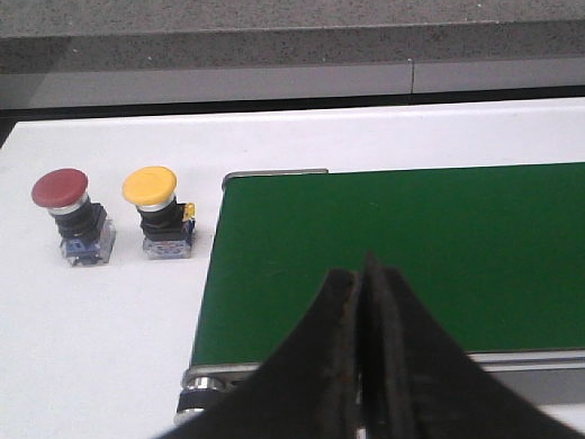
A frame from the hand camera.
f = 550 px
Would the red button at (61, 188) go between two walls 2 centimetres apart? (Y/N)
N
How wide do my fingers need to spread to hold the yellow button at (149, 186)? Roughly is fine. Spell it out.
Four centimetres
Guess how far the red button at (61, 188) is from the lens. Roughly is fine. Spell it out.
Forty centimetres
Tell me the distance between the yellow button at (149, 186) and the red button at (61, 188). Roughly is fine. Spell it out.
Six centimetres
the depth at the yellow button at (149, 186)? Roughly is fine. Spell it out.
Forty centimetres
